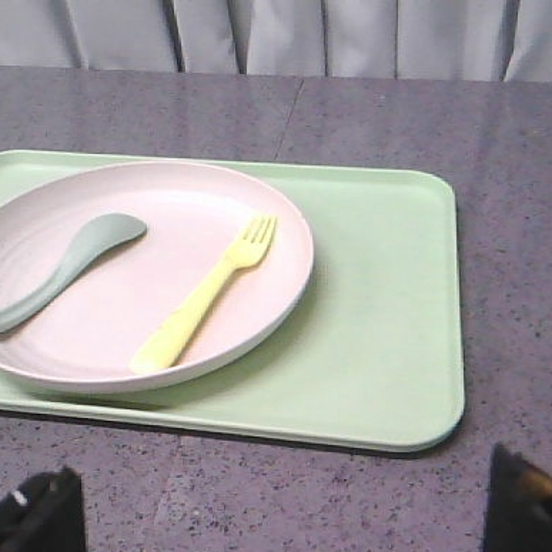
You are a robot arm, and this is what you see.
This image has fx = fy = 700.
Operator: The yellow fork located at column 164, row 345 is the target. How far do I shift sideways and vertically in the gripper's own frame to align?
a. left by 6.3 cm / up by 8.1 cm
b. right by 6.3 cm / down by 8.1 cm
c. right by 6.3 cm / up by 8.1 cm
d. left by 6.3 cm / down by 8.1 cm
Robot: d
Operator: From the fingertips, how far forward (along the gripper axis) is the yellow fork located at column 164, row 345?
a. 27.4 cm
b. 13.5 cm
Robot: a
